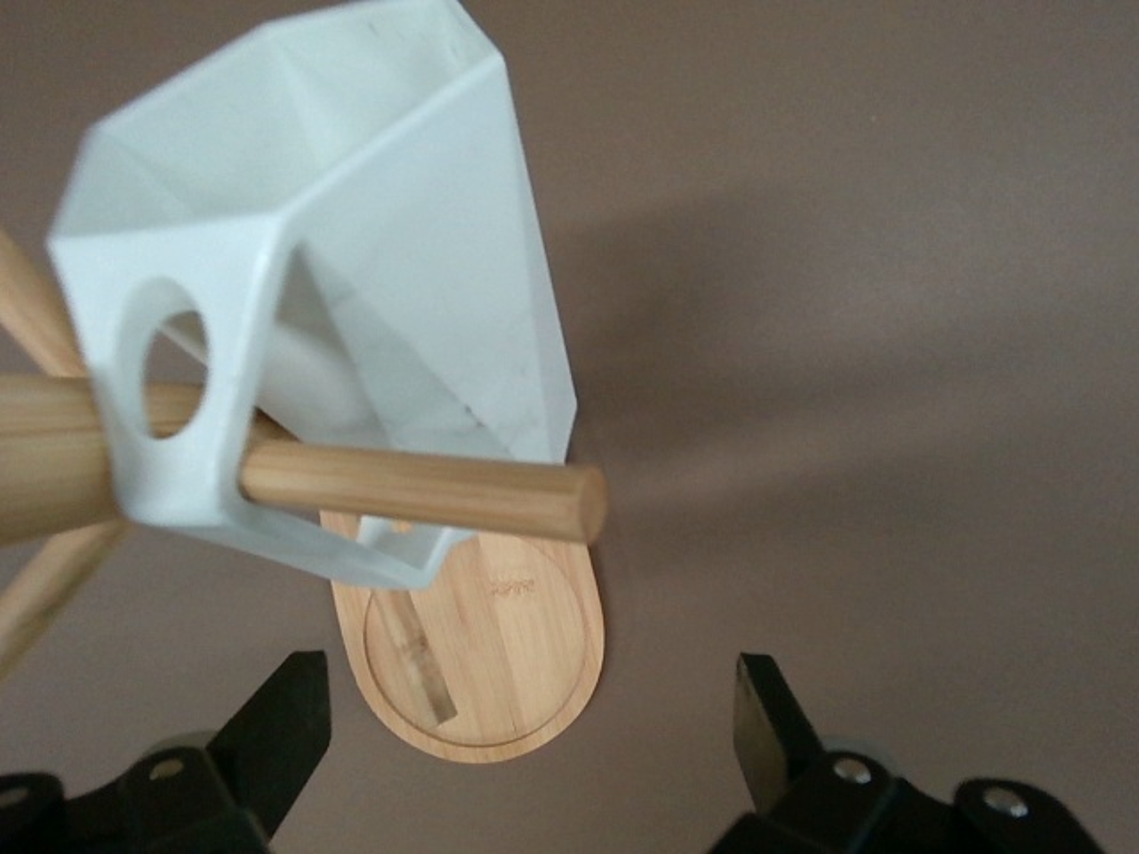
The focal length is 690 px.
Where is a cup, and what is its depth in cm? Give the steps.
Location: (419, 258)
Edge pixels: (87, 358), (545, 261)
Span in the image = sqrt((545 - 87)^2 + (358 - 261)^2) = 468 px
Real span ≈ 8.8 cm
Depth = focal length * real span / span in the image = 690 * 8.8 / 468 = 13.0 cm
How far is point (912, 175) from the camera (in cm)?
35.4
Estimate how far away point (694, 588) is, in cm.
36.7
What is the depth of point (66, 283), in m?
0.11
